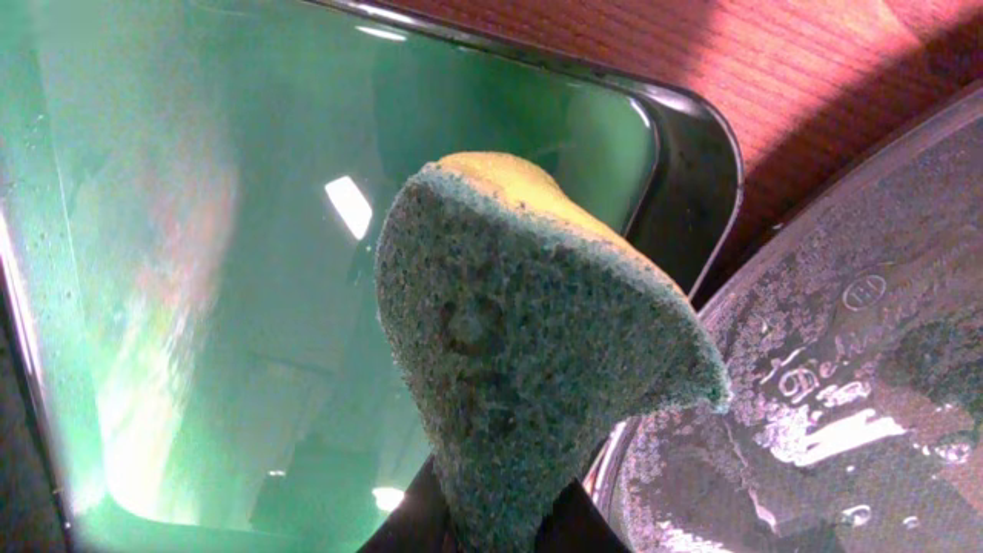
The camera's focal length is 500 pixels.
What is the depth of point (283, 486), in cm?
20.9
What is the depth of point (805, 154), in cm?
14.5
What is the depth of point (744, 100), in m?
0.14
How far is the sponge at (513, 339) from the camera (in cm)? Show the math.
True size ≈ 4.7 cm
Edges: (402, 188), (593, 449)
Size in the image = √((593 - 402)² + (449 - 188)²) = 323 px
Depth = focal length · true size / size in the image = 500 · 4.7 / 323 = 7.3 cm
